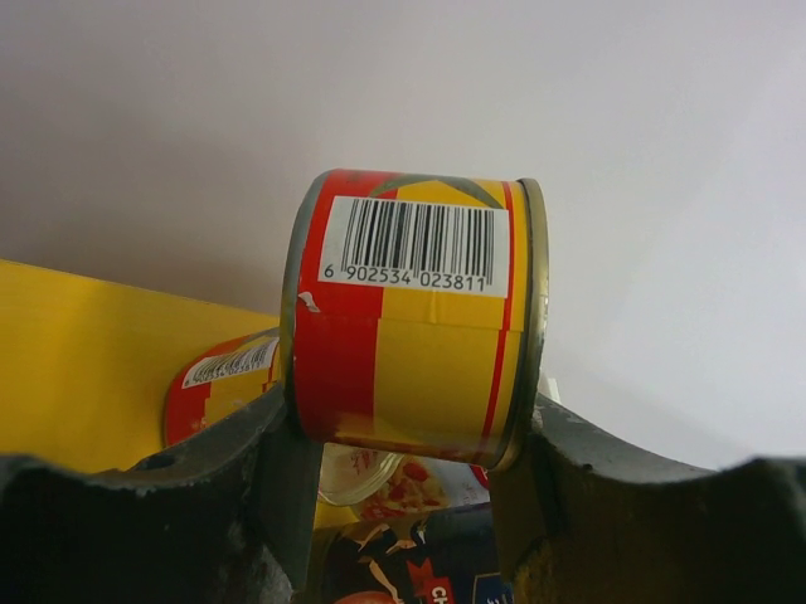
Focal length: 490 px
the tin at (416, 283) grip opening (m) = 0.052
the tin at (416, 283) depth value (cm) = 9.6
